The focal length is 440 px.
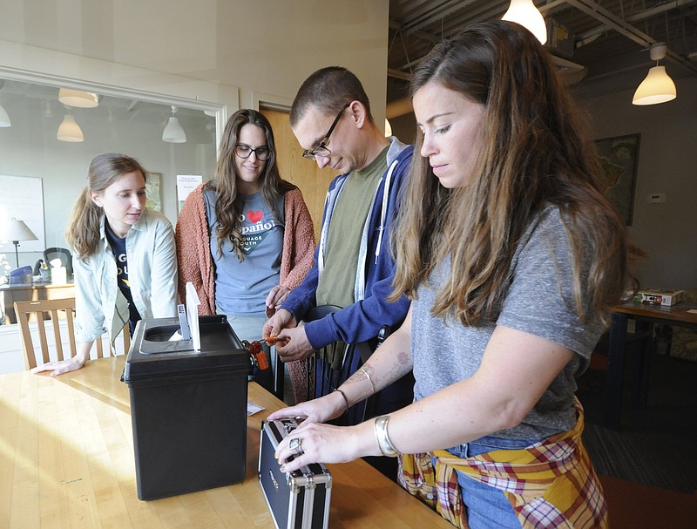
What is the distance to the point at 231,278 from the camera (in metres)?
1.85

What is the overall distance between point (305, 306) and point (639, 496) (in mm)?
1207

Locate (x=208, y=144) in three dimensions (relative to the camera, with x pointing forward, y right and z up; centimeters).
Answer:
(318, -102, 88)

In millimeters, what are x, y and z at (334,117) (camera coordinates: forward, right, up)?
(1356, -45, 458)

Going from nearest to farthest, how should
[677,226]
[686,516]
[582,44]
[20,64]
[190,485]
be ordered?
[190,485] < [686,516] < [20,64] < [582,44] < [677,226]

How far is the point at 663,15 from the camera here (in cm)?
428

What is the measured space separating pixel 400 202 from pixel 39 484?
0.98m

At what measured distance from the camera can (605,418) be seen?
300 cm

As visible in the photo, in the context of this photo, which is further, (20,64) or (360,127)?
(20,64)

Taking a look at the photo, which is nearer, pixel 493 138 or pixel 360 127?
pixel 493 138

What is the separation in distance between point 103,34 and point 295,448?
285cm

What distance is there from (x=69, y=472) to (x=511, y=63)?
42.6 inches

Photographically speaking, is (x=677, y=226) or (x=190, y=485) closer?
(x=190, y=485)

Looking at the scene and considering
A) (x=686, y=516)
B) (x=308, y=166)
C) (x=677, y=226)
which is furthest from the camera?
(x=677, y=226)

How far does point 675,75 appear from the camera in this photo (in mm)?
5031

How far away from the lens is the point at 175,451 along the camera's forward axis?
0.76 m

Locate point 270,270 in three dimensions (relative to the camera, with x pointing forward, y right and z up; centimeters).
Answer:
(186, -33, -3)

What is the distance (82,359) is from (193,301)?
998mm

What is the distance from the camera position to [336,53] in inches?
138

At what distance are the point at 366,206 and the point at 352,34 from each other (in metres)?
2.78

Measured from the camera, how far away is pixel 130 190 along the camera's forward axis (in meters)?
1.75

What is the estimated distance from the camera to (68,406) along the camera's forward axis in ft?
3.80

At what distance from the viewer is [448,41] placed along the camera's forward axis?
74cm
